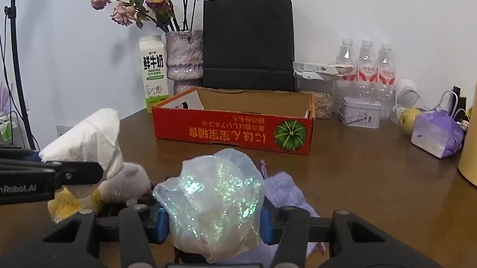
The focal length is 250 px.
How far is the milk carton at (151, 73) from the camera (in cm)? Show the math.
Physical span ≈ 7.1 cm
Edge pixels: (142, 74), (166, 72)
Span in pixels = √((166 - 142)² + (74 - 72)²) = 24 px
Depth = focal length × physical span / span in pixels = 250 × 7.1 / 24 = 74.0 cm
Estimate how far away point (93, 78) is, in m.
0.995
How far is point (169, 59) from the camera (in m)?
0.697
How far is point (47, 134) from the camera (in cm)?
128.7
